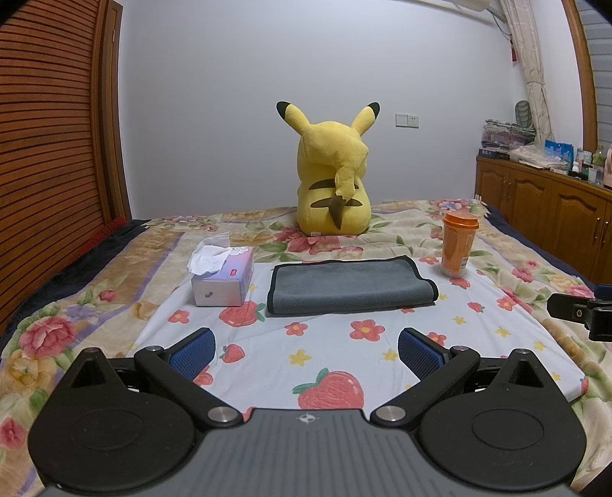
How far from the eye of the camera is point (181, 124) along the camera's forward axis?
1.54m

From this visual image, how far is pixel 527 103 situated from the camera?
136.5 cm

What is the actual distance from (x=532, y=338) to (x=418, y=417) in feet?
1.50

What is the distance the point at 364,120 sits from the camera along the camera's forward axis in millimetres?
861

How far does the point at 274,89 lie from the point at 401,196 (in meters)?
1.10

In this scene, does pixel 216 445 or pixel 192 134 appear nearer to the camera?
pixel 216 445

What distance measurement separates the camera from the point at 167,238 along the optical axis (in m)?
0.82

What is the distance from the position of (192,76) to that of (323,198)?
1408mm

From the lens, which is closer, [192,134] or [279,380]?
[279,380]

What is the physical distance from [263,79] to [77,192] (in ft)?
4.35

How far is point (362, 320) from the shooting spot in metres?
0.44

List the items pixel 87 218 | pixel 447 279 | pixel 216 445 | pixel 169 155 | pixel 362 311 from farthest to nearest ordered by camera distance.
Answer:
pixel 169 155 > pixel 87 218 > pixel 447 279 > pixel 362 311 > pixel 216 445

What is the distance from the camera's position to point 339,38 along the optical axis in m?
1.38

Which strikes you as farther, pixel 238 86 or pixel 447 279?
pixel 238 86

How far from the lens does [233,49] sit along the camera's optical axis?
4.487 feet

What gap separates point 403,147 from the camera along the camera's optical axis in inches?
67.36

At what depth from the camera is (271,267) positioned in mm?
629

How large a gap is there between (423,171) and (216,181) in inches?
54.88

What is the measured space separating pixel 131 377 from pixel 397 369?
325 millimetres

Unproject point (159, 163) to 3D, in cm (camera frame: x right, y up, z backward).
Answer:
(-99.5, 67.3, -163.4)

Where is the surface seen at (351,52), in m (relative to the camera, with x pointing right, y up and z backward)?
(0.275, 1.349, -1.429)

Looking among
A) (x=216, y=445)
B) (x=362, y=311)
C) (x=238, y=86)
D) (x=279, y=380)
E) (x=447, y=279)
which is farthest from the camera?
(x=238, y=86)

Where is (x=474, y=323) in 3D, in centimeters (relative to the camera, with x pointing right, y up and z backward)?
(27.7, -9.9, -41.0)
